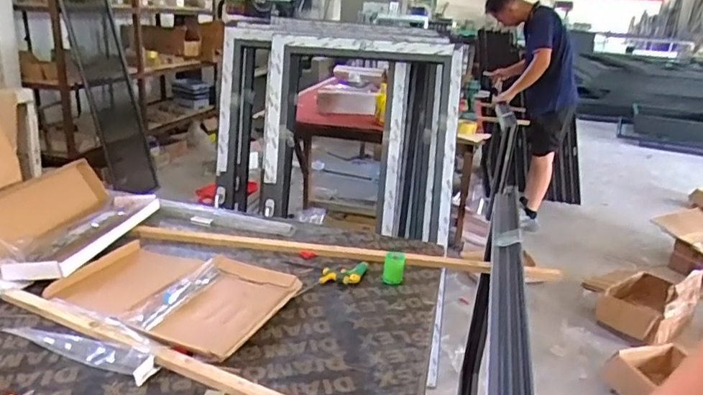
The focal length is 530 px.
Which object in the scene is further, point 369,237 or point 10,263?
point 369,237

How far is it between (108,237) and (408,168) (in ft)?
4.449

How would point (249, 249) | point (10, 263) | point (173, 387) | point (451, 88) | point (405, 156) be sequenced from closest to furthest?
point (173, 387) → point (10, 263) → point (249, 249) → point (451, 88) → point (405, 156)

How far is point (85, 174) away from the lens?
57.01 inches

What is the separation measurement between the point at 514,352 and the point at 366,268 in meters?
0.367

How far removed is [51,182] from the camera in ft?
4.596

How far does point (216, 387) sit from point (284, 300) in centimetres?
27.9

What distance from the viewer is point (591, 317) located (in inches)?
103.50

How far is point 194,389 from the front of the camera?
0.816 m

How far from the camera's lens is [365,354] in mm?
939

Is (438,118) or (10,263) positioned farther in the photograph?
(438,118)

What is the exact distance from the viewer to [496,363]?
1040 millimetres

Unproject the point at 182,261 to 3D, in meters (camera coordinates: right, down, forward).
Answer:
(-0.387, 0.146, 1.205)

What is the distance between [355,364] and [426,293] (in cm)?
30.2

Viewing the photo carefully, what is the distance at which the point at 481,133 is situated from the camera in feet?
9.465

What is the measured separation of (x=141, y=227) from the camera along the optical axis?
134.9 centimetres

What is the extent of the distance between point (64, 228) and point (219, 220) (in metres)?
0.371

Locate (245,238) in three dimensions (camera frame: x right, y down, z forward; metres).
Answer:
(-0.273, 0.105, 1.356)

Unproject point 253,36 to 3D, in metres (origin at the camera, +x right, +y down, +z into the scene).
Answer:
(-0.394, -0.648, 2.114)

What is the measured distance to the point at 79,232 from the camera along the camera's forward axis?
1.248 metres

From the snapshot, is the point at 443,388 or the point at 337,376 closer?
the point at 337,376

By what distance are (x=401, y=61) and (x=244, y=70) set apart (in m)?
0.700

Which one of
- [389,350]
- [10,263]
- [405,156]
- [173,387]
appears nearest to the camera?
[173,387]
